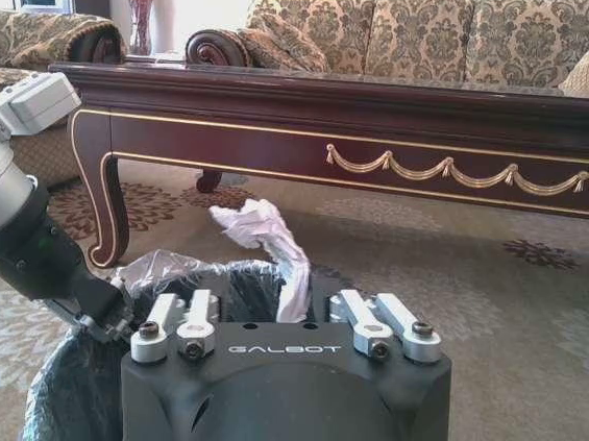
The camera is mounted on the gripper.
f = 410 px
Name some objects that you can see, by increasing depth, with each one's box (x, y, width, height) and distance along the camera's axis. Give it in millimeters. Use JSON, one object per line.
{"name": "plastic trash bag", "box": [117, 250, 167, 71], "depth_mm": 357}
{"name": "patterned cushion", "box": [251, 14, 78, 58], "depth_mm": 1999}
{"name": "patterned cushion", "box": [238, 29, 71, 42], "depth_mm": 2003}
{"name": "glass vase", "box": [129, 4, 23, 51], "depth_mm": 2834}

